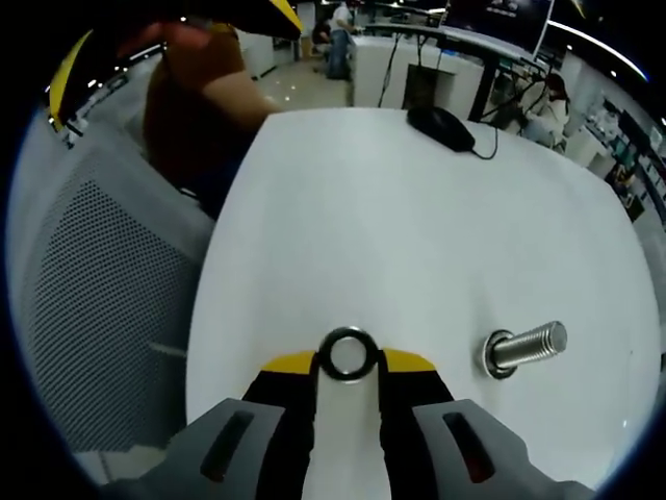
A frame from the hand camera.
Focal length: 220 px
Please compare the surface at (528, 251) and the surface at (376, 407) and say which is nearer to the camera. the surface at (376, 407)
Relative to the camera, is the surface at (474, 375) nearer than the surface at (283, 360)? (Y/N) N
Roughly how much farther back than the washer @ (349, 332) is the surface at (375, 97)? In cm, please. 141.5 centimetres
What is the distance between the camera and the surface at (349, 183)? In cm, please. 21.0 centimetres
Distance of the surface at (356, 392) from the lens? In cm, please. 11.8 centimetres
